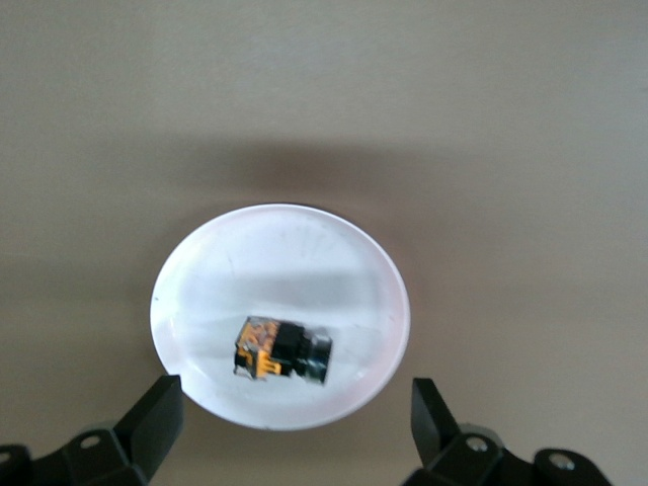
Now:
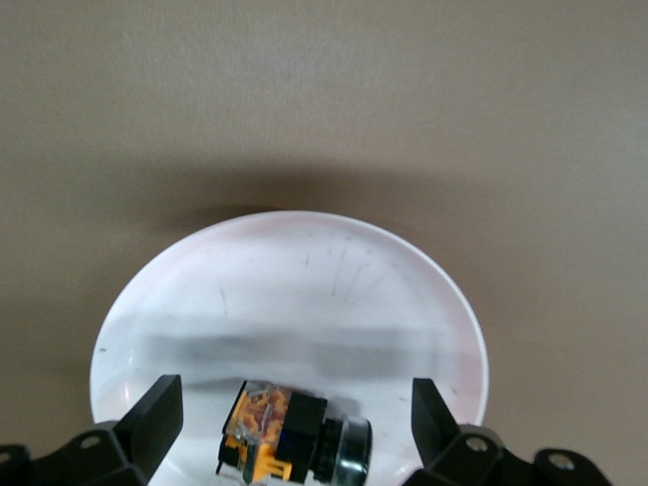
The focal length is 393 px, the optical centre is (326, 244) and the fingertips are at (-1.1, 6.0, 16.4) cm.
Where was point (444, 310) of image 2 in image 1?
[377, 261]
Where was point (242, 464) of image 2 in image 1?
[249, 365]
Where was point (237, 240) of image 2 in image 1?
[237, 224]
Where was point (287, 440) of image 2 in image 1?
[277, 350]
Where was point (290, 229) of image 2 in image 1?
[271, 215]
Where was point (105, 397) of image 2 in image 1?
[160, 330]
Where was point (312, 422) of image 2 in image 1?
[292, 340]
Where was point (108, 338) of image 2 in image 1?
[159, 292]
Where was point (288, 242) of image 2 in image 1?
[270, 223]
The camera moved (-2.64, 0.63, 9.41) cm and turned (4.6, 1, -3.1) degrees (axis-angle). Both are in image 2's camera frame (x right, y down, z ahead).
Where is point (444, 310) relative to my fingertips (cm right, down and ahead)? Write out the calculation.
Match in image 1: (377, 261)
Lens distortion: small
With the camera's turn undone = (377, 261) rotated by (-4.6, -1, 3.1) degrees = (369, 295)
Shift in x = 369 − 444 = -75 px
Pixels from centre = 369 − 326 = 43 px
Depth = (focal length × move right − pixels from centre × move ahead) ÷ shift = (393 × (-2.64) − 43 × 9.41) ÷ (-75) = (-1037.52 − 404.63) ÷ (-75) = -1442.15 ÷ (-75) = 19.2 cm
Right of the camera = (x − centre x) × depth ÷ focal length = (444 − 326) × 19.2 ÷ 393 = 5.8 cm
Down from the camera = (y − centre y) × depth ÷ focal length = (310 − 244) × 19.2 ÷ 393 = 3.2 cm
Offset = (right, down, depth) − fingertips = (5.8, 3.2, 19.2) − (-1.1, 6.0, 16.4) = (6.9, -2.8, 2.8) cm
Would closing now pinch that exact spot? no
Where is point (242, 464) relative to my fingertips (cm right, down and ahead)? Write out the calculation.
Match in image 1: (249, 365)
Lens distortion: small
With the camera's turn undone = (249, 365) rotated by (-4.6, -1, 3.1) degrees = (232, 396)
Shift in y = 396 − 464 = -68 px
Pixels from centre = 396 − 244 = 152 px
Depth = (focal length × move down − pixels from centre × move ahead) ÷ shift = (393 × 0.63 − 152 × 9.41) ÷ (-68) = (247.59 − 1430.32) ÷ (-68) = -1182.73 ÷ (-68) = 17.4 cm
Right of the camera = (x − centre x) × depth ÷ focal length = (242 − 326) × 17.4 ÷ 393 = -3.7 cm
Down from the camera = (y − centre y) × depth ÷ focal length = (464 − 244) × 17.4 ÷ 393 = 9.7 cm
Offset = (right, down, depth) − fingertips = (-3.7, 9.7, 17.4) − (-1.1, 6.0, 16.4) = (-2.6, 3.7, 1.0) cm
Would closing now pinch that exact spot? no
